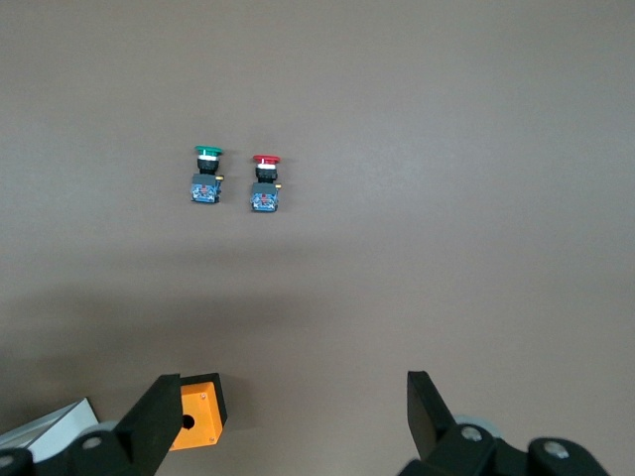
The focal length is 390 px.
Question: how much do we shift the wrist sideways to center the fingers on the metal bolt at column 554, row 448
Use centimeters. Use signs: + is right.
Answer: 6.8

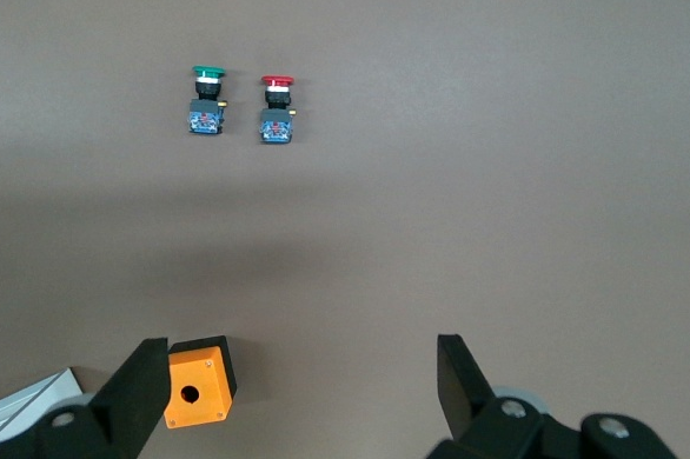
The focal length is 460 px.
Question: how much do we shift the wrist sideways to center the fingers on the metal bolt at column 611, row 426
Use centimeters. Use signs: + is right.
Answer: 6.8

